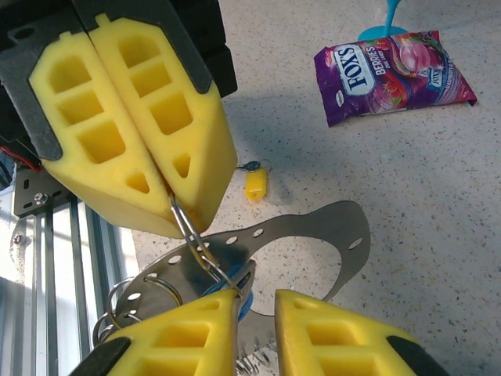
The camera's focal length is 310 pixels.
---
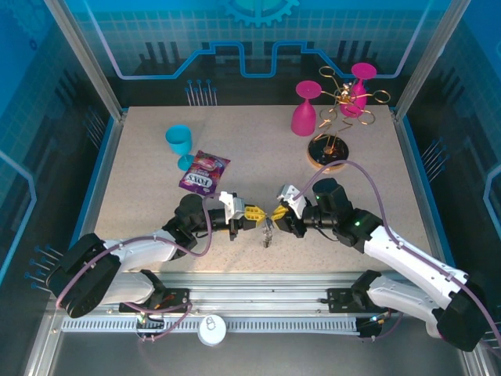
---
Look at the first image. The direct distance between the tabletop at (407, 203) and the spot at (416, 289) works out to 83 mm.
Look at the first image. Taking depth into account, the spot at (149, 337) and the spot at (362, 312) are 229 mm apart.
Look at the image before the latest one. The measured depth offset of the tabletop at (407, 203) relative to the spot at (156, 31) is 209 mm.
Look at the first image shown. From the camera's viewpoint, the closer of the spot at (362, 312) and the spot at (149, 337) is the spot at (149, 337).
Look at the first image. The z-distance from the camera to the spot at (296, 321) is 70 mm.
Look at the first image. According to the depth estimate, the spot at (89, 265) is 313 mm from the camera.
